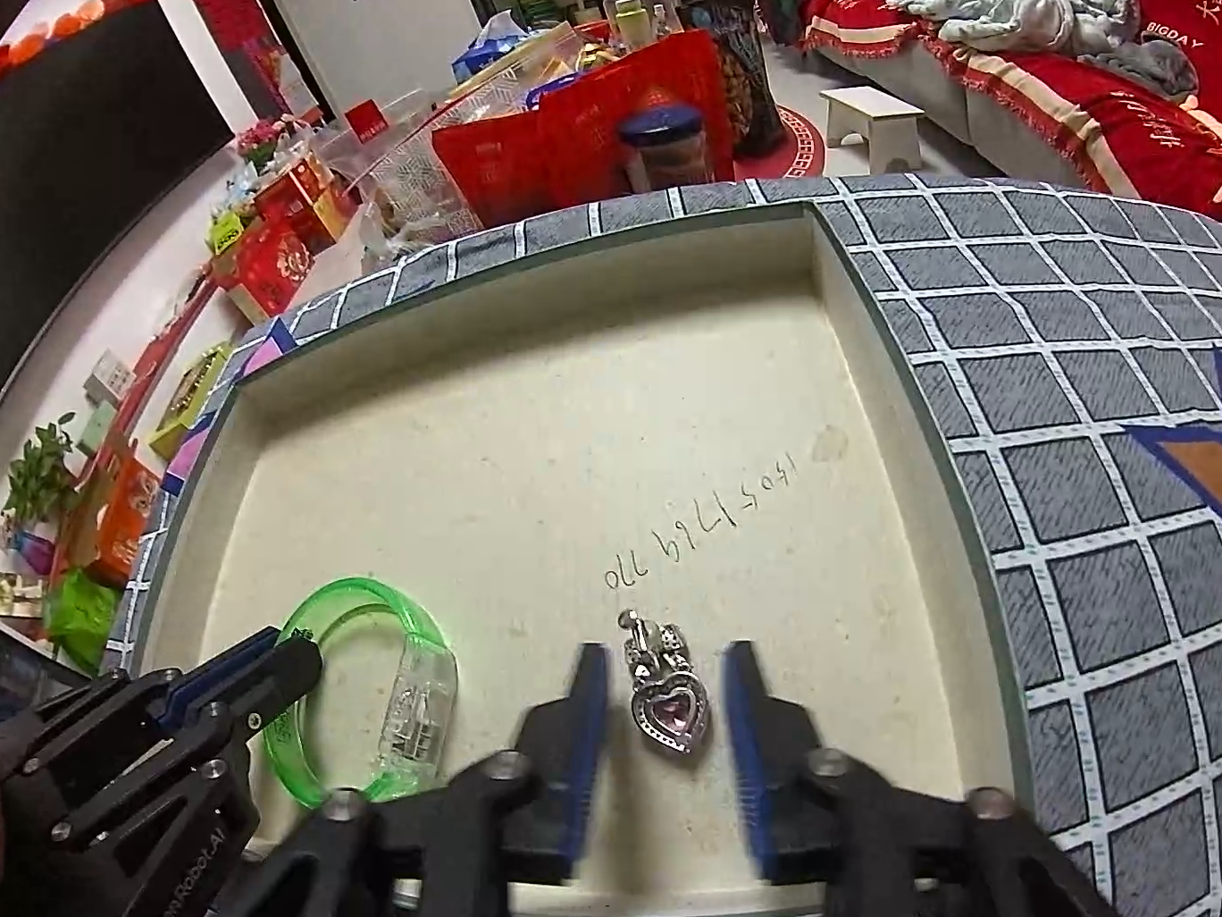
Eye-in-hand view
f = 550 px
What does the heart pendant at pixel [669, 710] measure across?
1.7 cm
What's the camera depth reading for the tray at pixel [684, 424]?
17.3 cm
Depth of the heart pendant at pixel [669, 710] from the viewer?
12.5 cm
